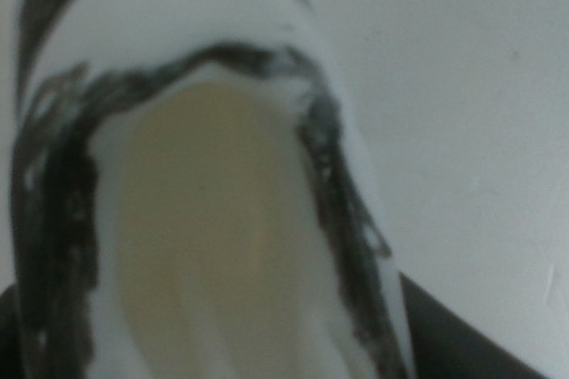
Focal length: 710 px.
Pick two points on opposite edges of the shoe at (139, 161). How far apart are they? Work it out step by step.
True span: about 6.7 cm
Edge pixels: (13, 168), (362, 149)
Span in the image = sqrt((362 - 13)^2 + (168 - 149)^2) = 350 px
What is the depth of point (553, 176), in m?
0.15
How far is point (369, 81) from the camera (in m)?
0.14
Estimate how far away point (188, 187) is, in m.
0.11
